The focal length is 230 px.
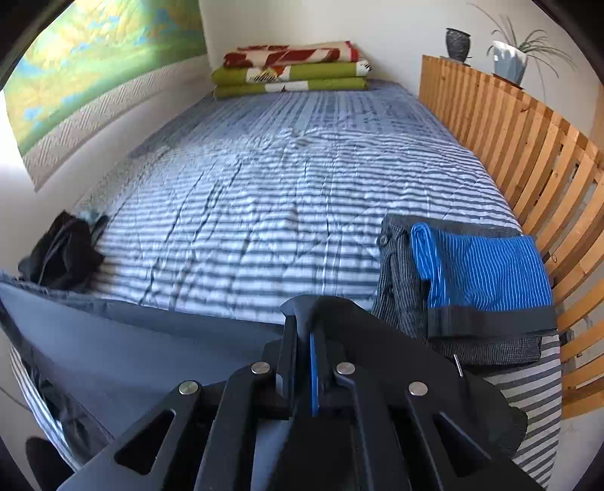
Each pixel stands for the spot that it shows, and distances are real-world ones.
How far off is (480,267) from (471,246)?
1.27 inches

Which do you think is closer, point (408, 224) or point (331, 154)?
point (408, 224)

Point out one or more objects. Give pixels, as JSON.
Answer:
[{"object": "wooden slat rail", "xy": [528, 162]}]

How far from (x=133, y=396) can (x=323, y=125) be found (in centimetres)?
73.5

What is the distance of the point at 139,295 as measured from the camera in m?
0.302

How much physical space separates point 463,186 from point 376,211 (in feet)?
0.763

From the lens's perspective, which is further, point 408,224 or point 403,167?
point 403,167

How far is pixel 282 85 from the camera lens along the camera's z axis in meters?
0.956

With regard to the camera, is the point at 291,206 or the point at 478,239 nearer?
the point at 478,239

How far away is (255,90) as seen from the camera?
99.9 cm

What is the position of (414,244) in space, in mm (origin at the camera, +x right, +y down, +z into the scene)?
(123, -17, 234)

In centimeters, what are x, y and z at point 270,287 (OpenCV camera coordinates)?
(-4.0, 3.4, 29.0)

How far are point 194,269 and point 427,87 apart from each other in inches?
44.97

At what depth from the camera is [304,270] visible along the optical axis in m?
0.301

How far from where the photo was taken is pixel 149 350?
208 mm

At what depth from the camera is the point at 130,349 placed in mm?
209

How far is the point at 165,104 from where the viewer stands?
0.940m

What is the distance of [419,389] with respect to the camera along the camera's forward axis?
6.0cm
